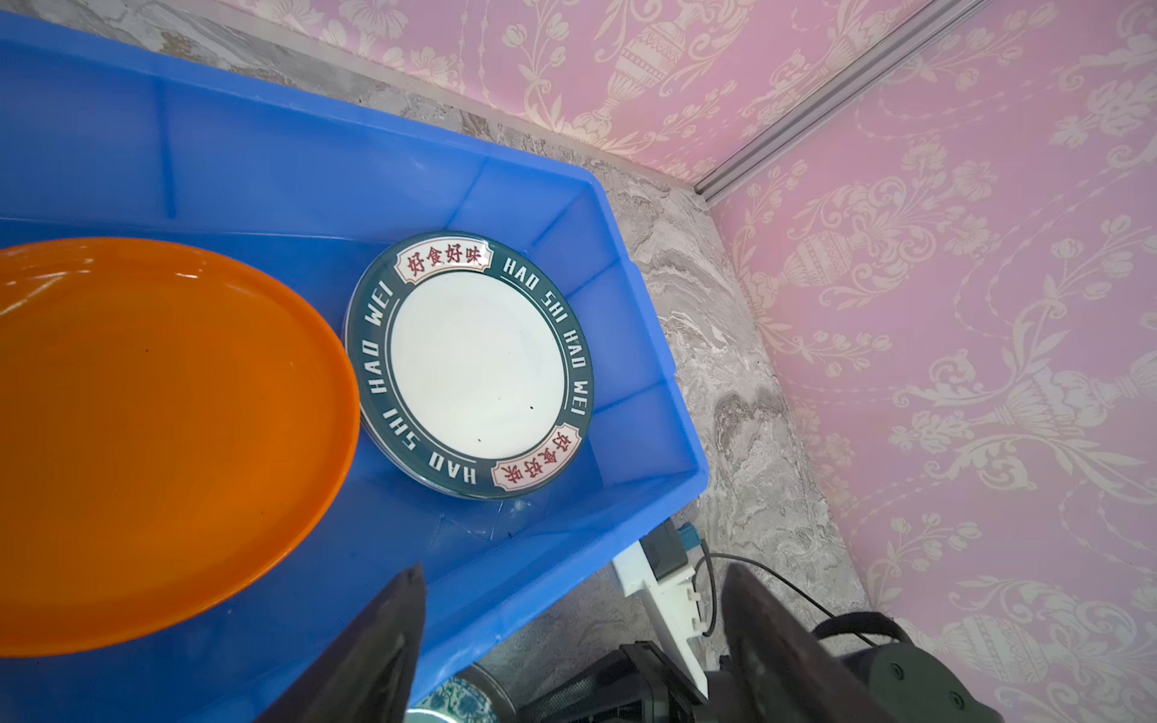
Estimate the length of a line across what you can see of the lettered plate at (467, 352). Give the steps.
Physical span ≈ 17.5 cm
Edge pixels: (439, 233), (502, 498)
Span in pixels = √((502 − 439)² + (498 − 233)²) = 272 px
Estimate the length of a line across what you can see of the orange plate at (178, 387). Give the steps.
Physical span ≈ 14.7 cm
Edge pixels: (179, 245), (179, 621)
Span in pixels = 621 − 245 = 376 px
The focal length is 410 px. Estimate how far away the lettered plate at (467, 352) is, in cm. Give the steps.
Depth = focal length × physical span / span in pixels = 410 × 17.5 / 272 = 26.4 cm
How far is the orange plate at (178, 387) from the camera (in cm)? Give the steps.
Depth = focal length × physical span / span in pixels = 410 × 14.7 / 376 = 16.0 cm
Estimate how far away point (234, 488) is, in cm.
17.6
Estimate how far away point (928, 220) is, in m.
0.566
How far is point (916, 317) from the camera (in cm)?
58.3
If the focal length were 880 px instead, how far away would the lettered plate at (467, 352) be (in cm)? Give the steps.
Depth = focal length × physical span / span in pixels = 880 × 17.5 / 272 = 56.6 cm
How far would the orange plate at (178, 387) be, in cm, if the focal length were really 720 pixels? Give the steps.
Depth = focal length × physical span / span in pixels = 720 × 14.7 / 376 = 28.1 cm
